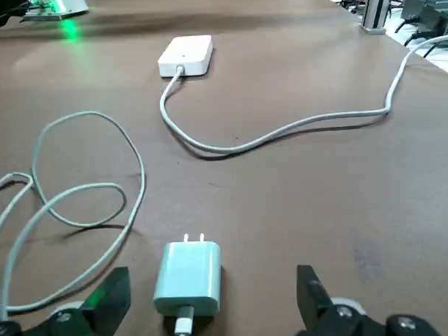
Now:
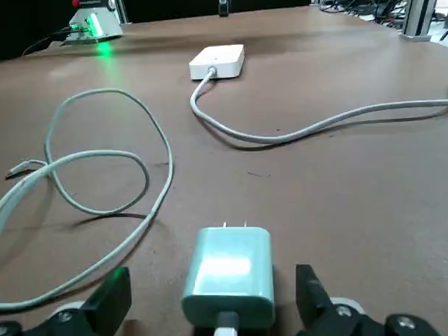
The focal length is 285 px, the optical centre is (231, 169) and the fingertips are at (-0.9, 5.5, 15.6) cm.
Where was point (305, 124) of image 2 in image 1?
[261, 133]
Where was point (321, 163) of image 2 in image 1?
[270, 173]
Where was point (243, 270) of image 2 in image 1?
[197, 277]
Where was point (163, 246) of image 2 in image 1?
[139, 253]
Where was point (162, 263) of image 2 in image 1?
[139, 266]
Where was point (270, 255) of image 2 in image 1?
[218, 264]
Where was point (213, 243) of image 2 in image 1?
[175, 256]
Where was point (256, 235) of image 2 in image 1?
[207, 248]
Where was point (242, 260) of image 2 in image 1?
[196, 269]
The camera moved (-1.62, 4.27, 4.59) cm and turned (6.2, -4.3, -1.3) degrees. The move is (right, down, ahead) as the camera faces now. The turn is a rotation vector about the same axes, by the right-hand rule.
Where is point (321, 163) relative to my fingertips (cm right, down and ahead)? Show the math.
Same point in image 1: (270, 173)
Lens distortion: small
Without the rotation = (270, 173) rotated by (-6.2, 4.3, 1.3) degrees = (292, 205)
Disparity in y = 205 - 163 = 42 px
Pixels from centre = 205 - 169 = 36 px
Depth = (focal length * move down - pixels from centre * move ahead) / disparity = (285 * 4.27 - 36 * 4.59) / 42 = (1216.95 - 165.24) / 42 = 1051.71 / 42 = 25.0 cm
Right of the camera = (x - centre x) * depth / focal length = (321 - 231) * 25.0 / 285 = 7.9 cm
Down from the camera = (y - centre y) * depth / focal length = (163 - 169) * 25.0 / 285 = -0.5 cm
From the fingertips = (right, down, depth) - fingertips = (7.9, -0.5, 25.0) - (-0.9, 5.5, 15.6) = (8.8, -6.0, 9.4) cm
Between the fingers? no
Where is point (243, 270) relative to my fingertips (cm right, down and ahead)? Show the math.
Same point in image 1: (197, 277)
Lens distortion: small
Without the rotation = (197, 277) rotated by (-6.2, 4.3, 1.3) degrees = (215, 312)
Disparity in y = 312 - 270 = 42 px
Pixels from centre = 312 - 169 = 143 px
Depth = (focal length * move down - pixels from centre * move ahead) / disparity = (285 * 4.27 - 143 * 4.59) / 42 = (1216.95 - 656.37) / 42 = 560.58 / 42 = 13.3 cm
Right of the camera = (x - centre x) * depth / focal length = (243 - 231) * 13.3 / 285 = 0.6 cm
Down from the camera = (y - centre y) * depth / focal length = (270 - 169) * 13.3 / 285 = 4.7 cm
From the fingertips = (right, down, depth) - fingertips = (0.6, 4.7, 13.3) - (-0.9, 5.5, 15.6) = (1.5, -0.8, -2.3) cm
Between the fingers? yes
